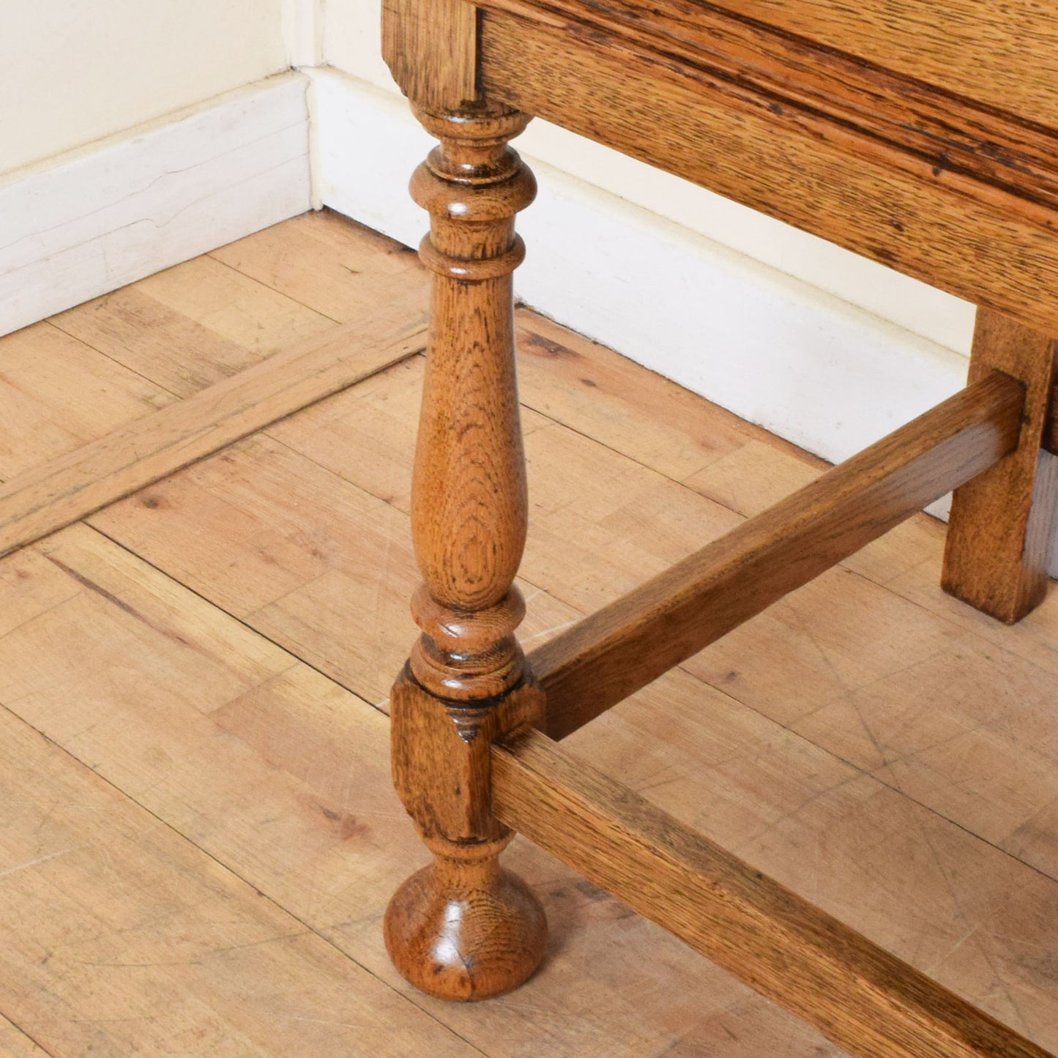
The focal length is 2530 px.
How far is the bun foot at (x=466, y=926) to the baluster-shaped leg at (x=468, y=579)? Answer in m. Digits only. 0.19
How far into the scene is the baluster-shaped leg at (x=468, y=579), counting from the camera? Answer in m. Digits only. 1.17
Tell me how far into the scene the bun foot at (x=466, y=926) sits, measured from the camera. Answer in m. Digits only. 1.25
how far away is the spot at pixel (x=121, y=80) from the camera in this shot
Answer in m. Digits only. 1.75
I want to know how far the spot at pixel (x=170, y=658) is from the spot at pixel (x=121, y=80). Answer in m. Digits only. 0.49
